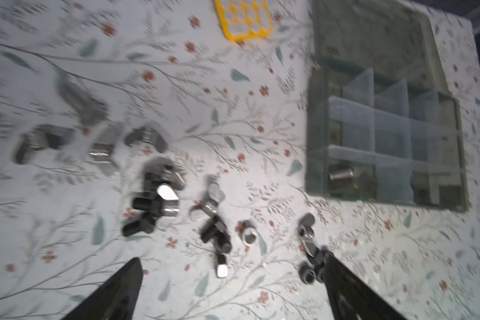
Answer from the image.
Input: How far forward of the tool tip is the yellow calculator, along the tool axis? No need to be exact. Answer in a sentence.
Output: To be level with the yellow calculator, the gripper must still advance 291 mm.
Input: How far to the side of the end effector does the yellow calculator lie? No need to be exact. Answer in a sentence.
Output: The off-center distance of the yellow calculator from the gripper centerline is 22 mm right.
